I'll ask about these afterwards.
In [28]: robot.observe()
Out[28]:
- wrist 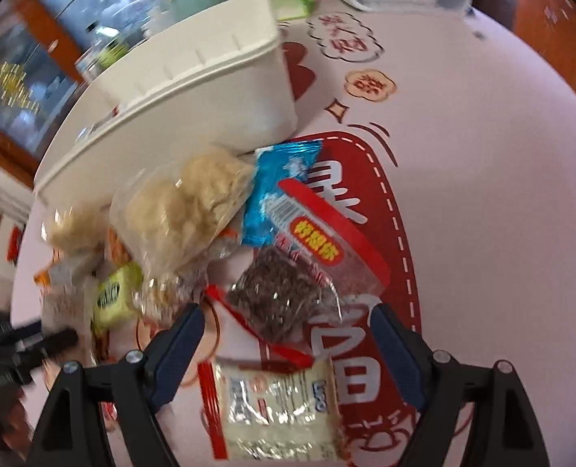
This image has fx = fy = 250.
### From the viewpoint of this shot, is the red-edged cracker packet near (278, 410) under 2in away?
No.

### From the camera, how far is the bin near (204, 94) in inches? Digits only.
5.1

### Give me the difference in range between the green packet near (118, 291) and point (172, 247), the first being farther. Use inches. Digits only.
1.4

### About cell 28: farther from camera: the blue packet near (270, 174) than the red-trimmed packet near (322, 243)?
Yes.

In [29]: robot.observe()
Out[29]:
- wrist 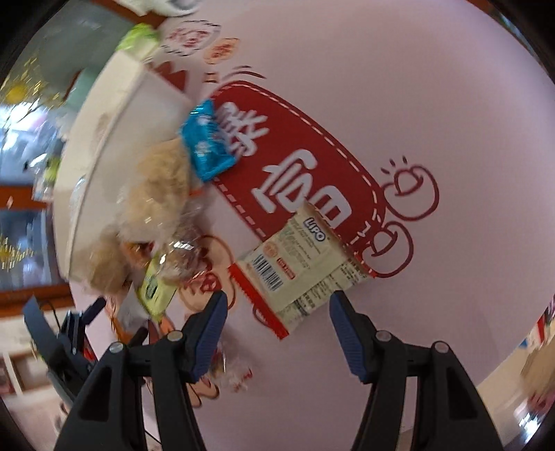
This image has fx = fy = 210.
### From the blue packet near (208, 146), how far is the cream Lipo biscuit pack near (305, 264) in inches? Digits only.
4.8

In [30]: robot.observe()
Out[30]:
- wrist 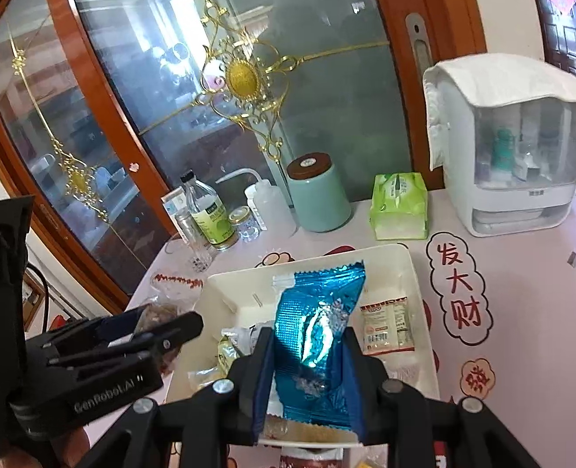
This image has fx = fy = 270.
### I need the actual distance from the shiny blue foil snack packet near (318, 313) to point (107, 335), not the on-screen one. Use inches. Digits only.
6.7

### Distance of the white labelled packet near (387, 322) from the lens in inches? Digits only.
12.9

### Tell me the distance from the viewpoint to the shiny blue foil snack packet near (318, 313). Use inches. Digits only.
4.2

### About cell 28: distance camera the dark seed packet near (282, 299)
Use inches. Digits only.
4.8

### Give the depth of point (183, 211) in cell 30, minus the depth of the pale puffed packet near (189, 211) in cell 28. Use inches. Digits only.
19.1

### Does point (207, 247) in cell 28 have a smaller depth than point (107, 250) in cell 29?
Yes.

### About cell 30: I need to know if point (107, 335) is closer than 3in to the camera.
No.

